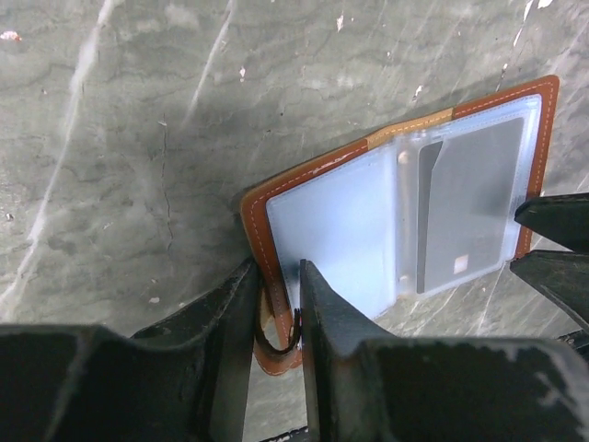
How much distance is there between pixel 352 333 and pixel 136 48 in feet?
0.309

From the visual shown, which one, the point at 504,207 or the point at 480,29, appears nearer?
the point at 480,29

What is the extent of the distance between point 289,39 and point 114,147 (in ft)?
0.213

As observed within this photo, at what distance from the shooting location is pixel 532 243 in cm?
23.7

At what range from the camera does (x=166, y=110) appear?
0.361 ft

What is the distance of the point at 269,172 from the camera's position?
0.136 metres

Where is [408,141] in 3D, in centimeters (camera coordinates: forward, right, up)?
(14.9, 4.8, 3.4)

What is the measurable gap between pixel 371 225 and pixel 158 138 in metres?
0.093

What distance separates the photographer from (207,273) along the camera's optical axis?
0.473 feet

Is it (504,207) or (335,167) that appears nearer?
(335,167)

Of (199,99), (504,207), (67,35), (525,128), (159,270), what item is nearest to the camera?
(67,35)

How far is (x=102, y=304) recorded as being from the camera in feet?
0.427

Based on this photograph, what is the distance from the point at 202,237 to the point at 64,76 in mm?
66

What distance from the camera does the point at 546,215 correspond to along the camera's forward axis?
17.3cm

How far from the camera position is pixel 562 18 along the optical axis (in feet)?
0.547

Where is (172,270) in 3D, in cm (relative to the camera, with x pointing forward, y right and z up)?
(13.6, -4.6, -1.8)

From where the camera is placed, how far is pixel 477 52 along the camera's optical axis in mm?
153

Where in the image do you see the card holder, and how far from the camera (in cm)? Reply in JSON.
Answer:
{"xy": [331, 222], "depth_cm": 14.7}
